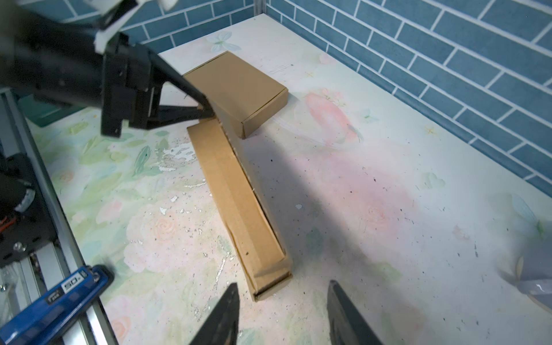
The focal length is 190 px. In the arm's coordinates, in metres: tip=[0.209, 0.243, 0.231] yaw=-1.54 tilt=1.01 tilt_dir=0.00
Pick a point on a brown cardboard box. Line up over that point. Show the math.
Brown cardboard box: at (248, 218)
Where the gripper would land: (272, 302)
Error right in the picture ≈ -0.025 m
Error up in the picture ≈ 0.062 m
Picture right, in the arm's axes = (cos(yaw), sin(yaw)) = (cos(-1.54), sin(-1.54)) = (0.031, -1.000)
Picture up, in the arm's axes = (-sin(yaw), cos(yaw)) = (1.000, 0.031)
Move = error right · picture right + error up · picture up = -0.025 · (0.031, -1.000) + 0.062 · (1.000, 0.031) = (0.061, 0.027) m
Goal = tip + move = (0.209, 0.243) + (0.061, 0.027) = (0.270, 0.270) m
Length of the move = √(0.061² + 0.027²) = 0.067 m
Lined up before the move (within 0.02 m)? 0.067 ≥ 0.02, so no
